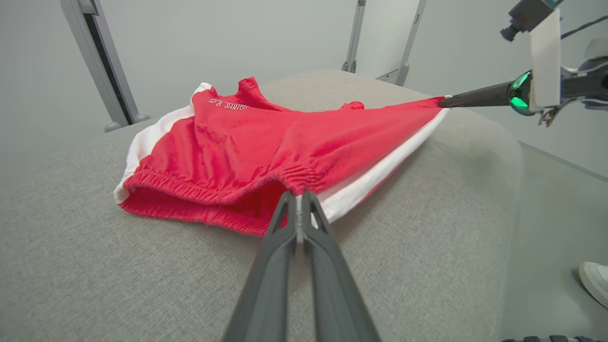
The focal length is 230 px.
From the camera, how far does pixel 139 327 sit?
138mm

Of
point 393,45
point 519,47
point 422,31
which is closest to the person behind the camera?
point 519,47

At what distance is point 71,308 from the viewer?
14.0cm

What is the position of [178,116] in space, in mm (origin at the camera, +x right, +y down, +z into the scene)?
(-168, -87, 309)

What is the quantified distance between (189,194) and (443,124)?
411 mm

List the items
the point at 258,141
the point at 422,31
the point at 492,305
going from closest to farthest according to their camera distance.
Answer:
the point at 492,305, the point at 258,141, the point at 422,31

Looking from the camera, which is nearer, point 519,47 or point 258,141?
point 258,141

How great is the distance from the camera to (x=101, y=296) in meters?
0.148

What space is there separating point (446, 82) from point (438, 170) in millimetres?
987

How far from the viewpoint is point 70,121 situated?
19.88 inches

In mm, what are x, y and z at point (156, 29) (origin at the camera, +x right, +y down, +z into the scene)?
(-356, -367, 546)

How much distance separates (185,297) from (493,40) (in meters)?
1.222

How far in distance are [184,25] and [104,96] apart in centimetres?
26.5

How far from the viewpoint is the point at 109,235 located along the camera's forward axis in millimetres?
182

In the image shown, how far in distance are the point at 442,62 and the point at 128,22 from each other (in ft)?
3.763

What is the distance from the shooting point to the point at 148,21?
0.526 m

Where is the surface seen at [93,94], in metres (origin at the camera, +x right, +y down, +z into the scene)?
(-0.485, -0.201, 0.517)

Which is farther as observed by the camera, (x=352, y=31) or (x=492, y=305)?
(x=352, y=31)

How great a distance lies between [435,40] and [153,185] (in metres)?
1.238

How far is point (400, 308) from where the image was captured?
17.1cm

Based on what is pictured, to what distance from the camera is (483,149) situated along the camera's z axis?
14.11 inches

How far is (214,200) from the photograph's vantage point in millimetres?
191
